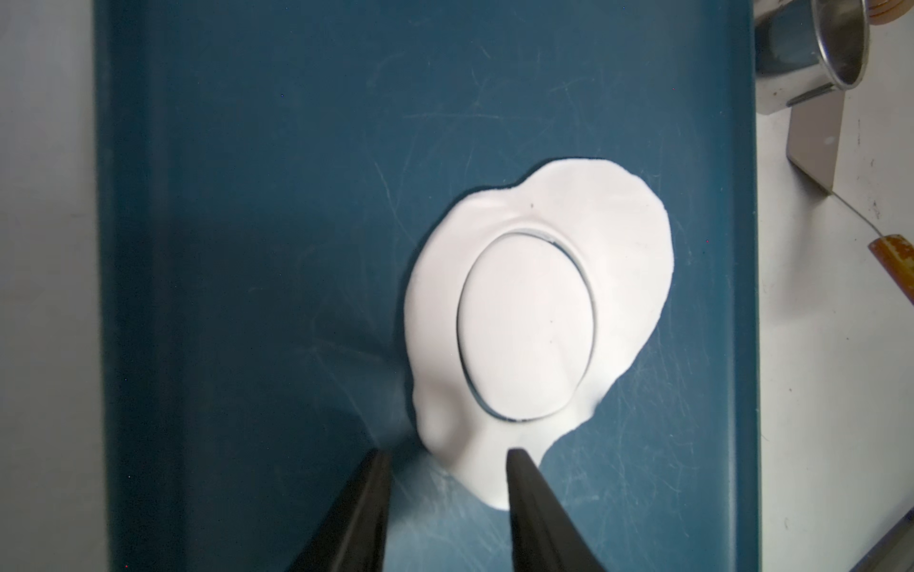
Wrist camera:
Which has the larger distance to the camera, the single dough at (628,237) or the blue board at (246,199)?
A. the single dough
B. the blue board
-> A. the single dough
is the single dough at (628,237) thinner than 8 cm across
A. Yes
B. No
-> B. No
